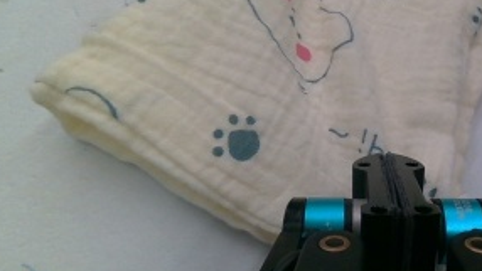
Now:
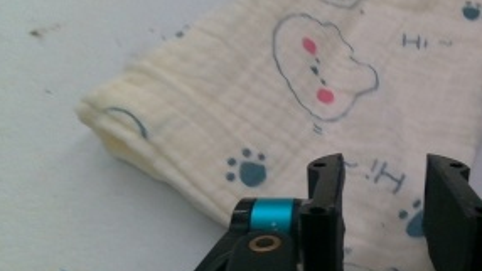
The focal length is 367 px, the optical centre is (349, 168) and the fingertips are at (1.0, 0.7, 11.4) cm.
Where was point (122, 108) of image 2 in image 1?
[87, 88]
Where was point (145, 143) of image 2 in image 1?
[117, 125]
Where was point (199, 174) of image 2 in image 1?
[182, 152]
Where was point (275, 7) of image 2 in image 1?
out of view
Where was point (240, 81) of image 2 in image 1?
[214, 38]
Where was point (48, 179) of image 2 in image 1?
[4, 166]
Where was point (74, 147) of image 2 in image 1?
[32, 130]
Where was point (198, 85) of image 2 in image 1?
[168, 52]
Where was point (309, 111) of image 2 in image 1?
[293, 66]
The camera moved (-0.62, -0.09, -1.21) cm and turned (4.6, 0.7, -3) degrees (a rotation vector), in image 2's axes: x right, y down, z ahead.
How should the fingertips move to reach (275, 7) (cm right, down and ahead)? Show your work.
Same point in image 1: out of view, so can't triangulate
Depth by eye ≈ 18.4 cm
Right of the camera = (x − centre x) × depth ÷ focal length = (275 − 349) × 18.4 ÷ 367 = -3.7 cm
Down from the camera = (y − centre y) × depth ÷ focal length = (7 − 168) × 18.4 ÷ 367 = -8.1 cm
From the fingertips = (right, down, depth) − fingertips = (-3.7, -8.1, 18.4) − (1.0, 0.7, 11.4) = (-4.7, -8.8, 7.0) cm
Between the fingers? no
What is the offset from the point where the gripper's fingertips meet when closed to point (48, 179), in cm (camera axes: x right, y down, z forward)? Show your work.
Same point in image 1: (4, 166)
Lens distortion: small
Corrected for the turn = (4, 166) rotated by (-4.6, -0.7, 3) degrees = (-5, 177)
Disparity in x = -5 − 48 = -53 px
Pixels from centre = -5 − 349 = -354 px
Depth = (focal length × move right − pixels from centre × move ahead) ÷ disparity = (367 × (-0.62) − (-354) × (-1.21)) ÷ (-53) = (-227.54 − 428.34) ÷ (-53) = -655.88 ÷ (-53) = 12.4 cm
Right of the camera = (x − centre x) × depth ÷ focal length = (48 − 349) × 12.4 ÷ 367 = -10.2 cm
Down from the camera = (y − centre y) × depth ÷ focal length = (179 − 168) × 12.4 ÷ 367 = 0.4 cm
From the fingertips = (right, down, depth) − fingertips = (-10.2, 0.4, 12.4) − (1.0, 0.7, 11.4) = (-11.2, -0.3, 1.0) cm
Between the fingers? no
